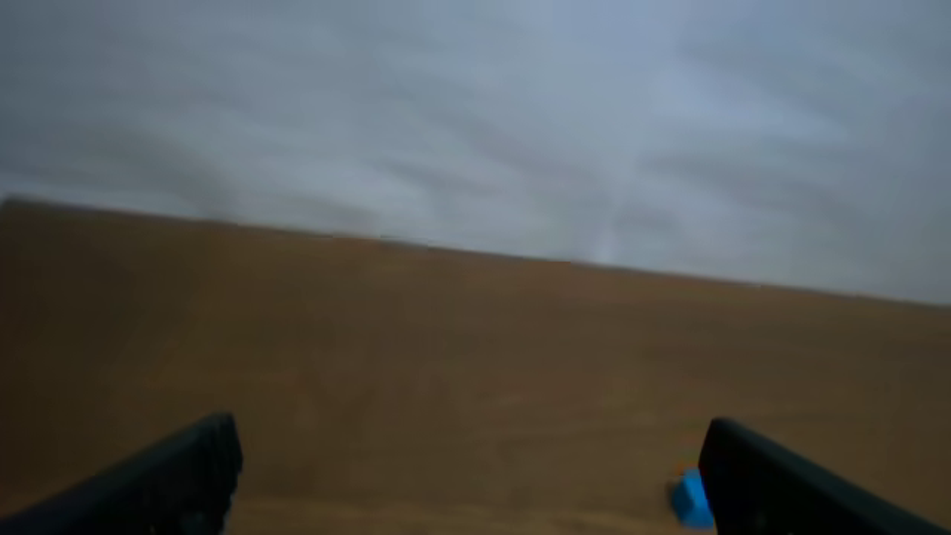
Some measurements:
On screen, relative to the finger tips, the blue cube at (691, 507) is lower.
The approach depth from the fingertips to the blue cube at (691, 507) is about 7.4in.
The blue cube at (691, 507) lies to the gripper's right.
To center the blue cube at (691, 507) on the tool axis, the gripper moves 6.5in right and 10.2in down.
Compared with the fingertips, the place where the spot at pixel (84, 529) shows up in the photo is lower.
